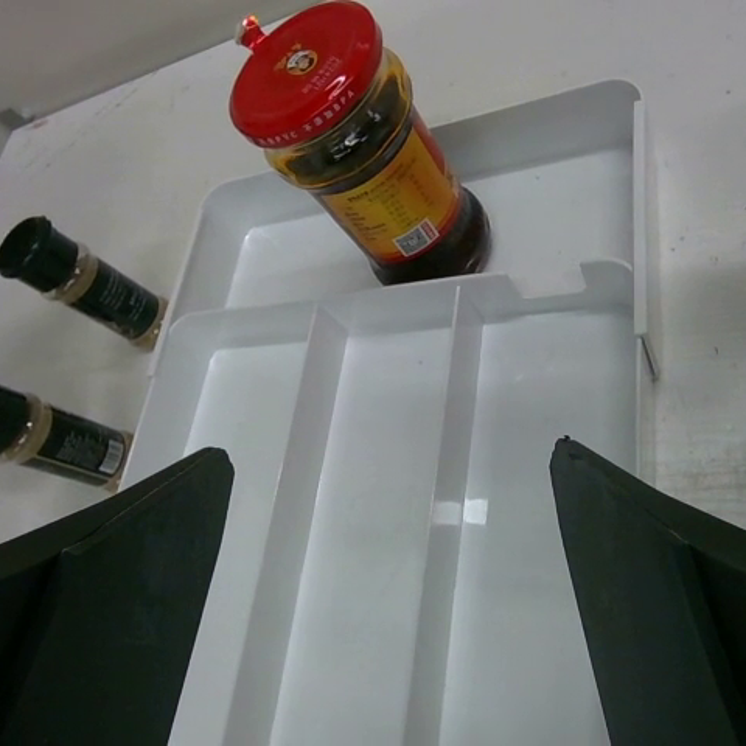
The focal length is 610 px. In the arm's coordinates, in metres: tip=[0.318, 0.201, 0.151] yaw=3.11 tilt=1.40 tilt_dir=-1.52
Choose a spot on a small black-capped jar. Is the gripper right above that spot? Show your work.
Small black-capped jar: pixel (39, 257)
Going straight down, the gripper lands at: (542, 559)
Gap right in the image ~ -0.239 m
Gap up in the image ~ 0.174 m
Image right, in the arm's axes = (cos(yaw), sin(yaw)) = (cos(3.11), sin(3.11)) = (-1.000, 0.032)
Image up, in the arm's axes = (-sin(yaw), cos(yaw)) = (-0.032, -1.000)
Move = gap right * image right + gap up * image up = -0.239 * (-1.000, 0.032) + 0.174 * (-0.032, -1.000) = (0.233, -0.182) m
Goal = tip + move = (0.318, 0.201) + (0.233, -0.182) = (0.551, 0.019) m
Distance to move = sqrt(0.233**2 + (-0.182)**2) = 0.296 m
Lined up (within 0.02 m)? 0.296 >= 0.02, so no
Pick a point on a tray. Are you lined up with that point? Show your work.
Tray: pixel (392, 605)
Going straight down, the gripper lands at: (542, 559)
Gap right in the image ~ -0.069 m
Gap up in the image ~ -0.012 m
Image right, in the arm's axes = (cos(yaw), sin(yaw)) = (cos(3.11), sin(3.11)) = (-1.000, 0.032)
Image up, in the arm's axes = (-sin(yaw), cos(yaw)) = (-0.032, -1.000)
Move = gap right * image right + gap up * image up = -0.069 * (-1.000, 0.032) + (-0.012) * (-0.032, -1.000) = (0.069, 0.010) m
Goal = tip + move = (0.318, 0.201) + (0.069, 0.010) = (0.387, 0.211) m
Distance to move = sqrt(0.069**2 + 0.010**2) = 0.070 m
Lined up (within 0.02 m)? 0.070 >= 0.02, so no
